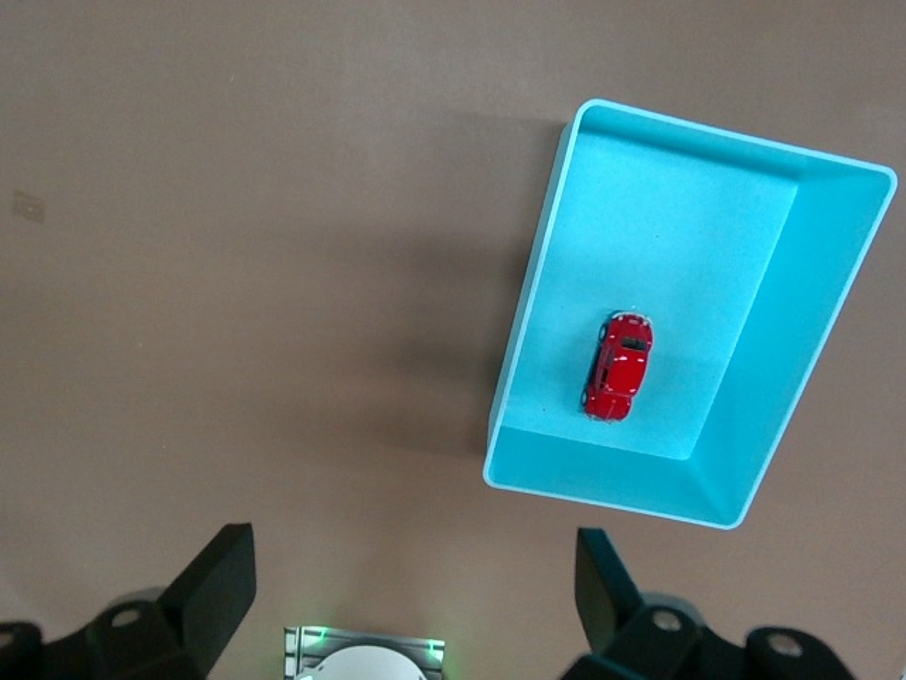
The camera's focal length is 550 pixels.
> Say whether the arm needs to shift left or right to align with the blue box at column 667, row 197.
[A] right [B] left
A
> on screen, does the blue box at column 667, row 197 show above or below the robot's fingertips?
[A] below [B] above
B
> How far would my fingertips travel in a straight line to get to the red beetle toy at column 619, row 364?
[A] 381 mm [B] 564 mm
A
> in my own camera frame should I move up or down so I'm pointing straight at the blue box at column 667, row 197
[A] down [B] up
B
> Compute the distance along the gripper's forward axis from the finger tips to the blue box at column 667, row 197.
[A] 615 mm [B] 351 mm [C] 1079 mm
B
